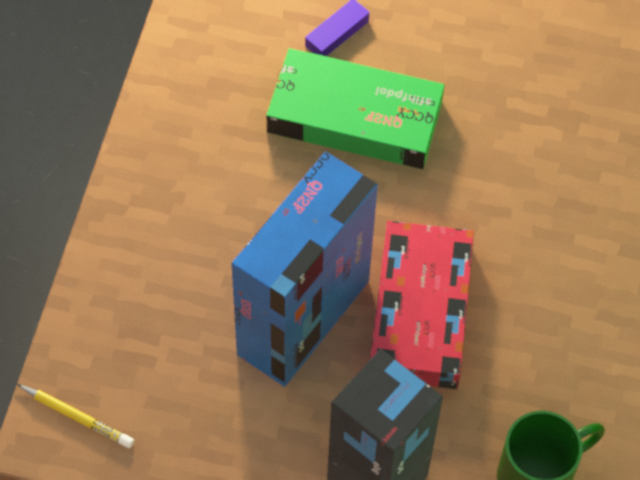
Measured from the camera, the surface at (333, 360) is 6.1ft away.
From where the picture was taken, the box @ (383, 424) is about 5.3ft away.
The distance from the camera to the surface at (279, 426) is 6.0ft.
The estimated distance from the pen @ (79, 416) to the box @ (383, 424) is 1.2ft.
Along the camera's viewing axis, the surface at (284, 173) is 6.5ft out.
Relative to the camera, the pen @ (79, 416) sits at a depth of 6.0ft.
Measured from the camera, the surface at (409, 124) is 6.4ft away.
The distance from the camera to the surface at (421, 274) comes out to 6.2ft.
